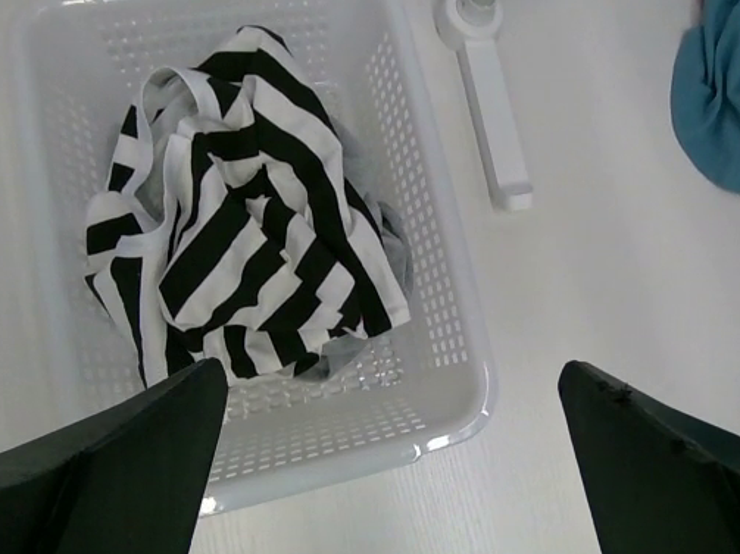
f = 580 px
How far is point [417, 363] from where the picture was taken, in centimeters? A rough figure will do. 45
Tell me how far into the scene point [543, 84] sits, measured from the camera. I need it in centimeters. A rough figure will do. 53
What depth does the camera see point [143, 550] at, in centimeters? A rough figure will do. 10
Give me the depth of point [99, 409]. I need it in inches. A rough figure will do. 14
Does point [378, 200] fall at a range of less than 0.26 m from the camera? no
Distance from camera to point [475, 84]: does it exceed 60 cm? no
